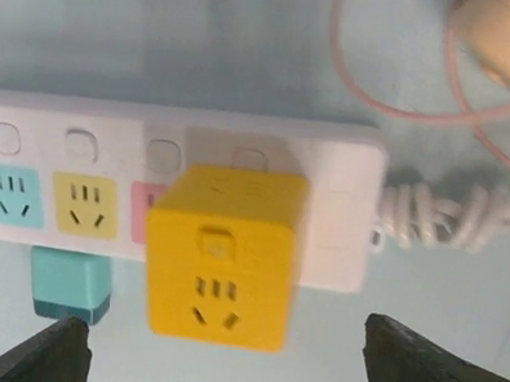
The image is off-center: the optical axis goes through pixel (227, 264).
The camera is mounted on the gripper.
Q1. Taking the camera as the origin, where is the teal charger? Express it as x, y, z in cm along x right, y down, z forward.
A1. (-8.7, 0.6, 31.2)

